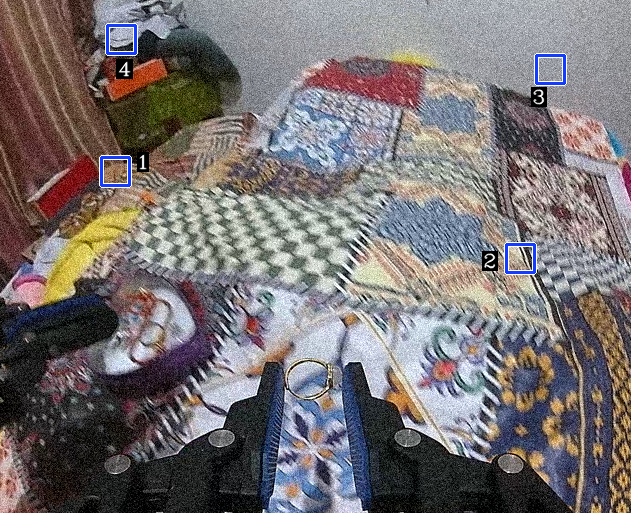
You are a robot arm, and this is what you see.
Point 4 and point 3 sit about 1828 mm from each other.
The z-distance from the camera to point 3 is 938 mm.
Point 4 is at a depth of 1159 mm.
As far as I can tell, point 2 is 317 mm from the camera.
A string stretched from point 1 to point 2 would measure 1059 mm.
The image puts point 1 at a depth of 906 mm.
